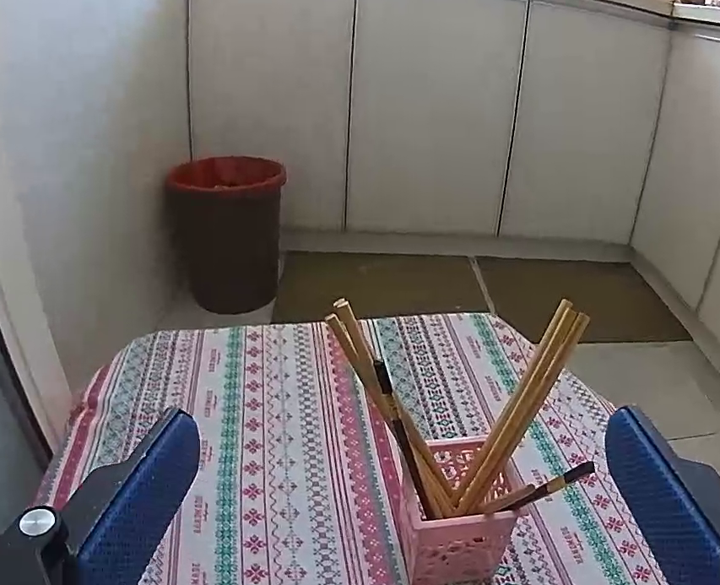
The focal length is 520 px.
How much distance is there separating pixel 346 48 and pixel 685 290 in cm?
99.1

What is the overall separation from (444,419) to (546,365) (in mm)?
216

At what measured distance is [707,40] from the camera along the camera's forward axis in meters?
0.898

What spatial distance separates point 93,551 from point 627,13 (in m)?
1.391

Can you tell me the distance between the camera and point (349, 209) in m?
1.325

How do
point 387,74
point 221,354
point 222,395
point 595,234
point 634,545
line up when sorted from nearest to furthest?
1. point 634,545
2. point 222,395
3. point 221,354
4. point 387,74
5. point 595,234

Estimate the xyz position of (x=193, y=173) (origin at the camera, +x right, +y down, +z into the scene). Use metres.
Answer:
(-0.389, -0.271, 1.145)

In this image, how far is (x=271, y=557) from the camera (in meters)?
0.382

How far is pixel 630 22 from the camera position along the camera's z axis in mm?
1038

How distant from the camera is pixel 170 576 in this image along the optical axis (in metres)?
0.356

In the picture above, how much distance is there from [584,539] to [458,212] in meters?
1.035

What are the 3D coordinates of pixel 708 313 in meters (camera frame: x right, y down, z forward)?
(0.775, 0.055, 0.976)

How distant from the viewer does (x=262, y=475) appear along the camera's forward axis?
457mm

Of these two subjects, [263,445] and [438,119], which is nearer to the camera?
[263,445]

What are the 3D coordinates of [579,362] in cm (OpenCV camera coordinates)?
(46.1, 15.2, 102.6)

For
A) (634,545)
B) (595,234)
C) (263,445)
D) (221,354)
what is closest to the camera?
(634,545)

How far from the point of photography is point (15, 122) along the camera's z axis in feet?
1.648

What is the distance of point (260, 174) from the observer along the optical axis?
1185 millimetres

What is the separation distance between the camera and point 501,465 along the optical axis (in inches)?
13.56

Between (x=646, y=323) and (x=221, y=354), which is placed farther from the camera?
(x=646, y=323)

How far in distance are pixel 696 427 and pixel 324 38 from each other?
3.796 feet

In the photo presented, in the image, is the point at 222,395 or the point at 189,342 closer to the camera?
the point at 222,395

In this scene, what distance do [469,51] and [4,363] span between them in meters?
1.109
